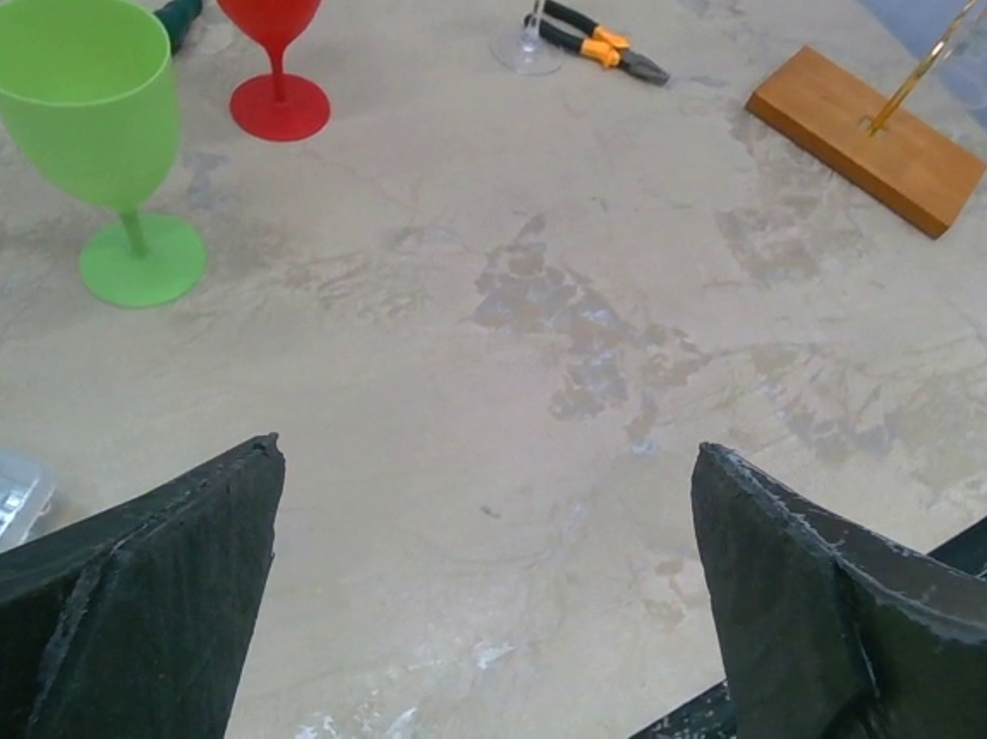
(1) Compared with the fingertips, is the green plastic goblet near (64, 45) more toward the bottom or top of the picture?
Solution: top
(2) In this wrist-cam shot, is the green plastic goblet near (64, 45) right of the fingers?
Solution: no
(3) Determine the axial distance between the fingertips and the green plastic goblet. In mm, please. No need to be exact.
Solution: about 277 mm
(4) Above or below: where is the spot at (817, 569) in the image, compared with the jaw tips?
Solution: below
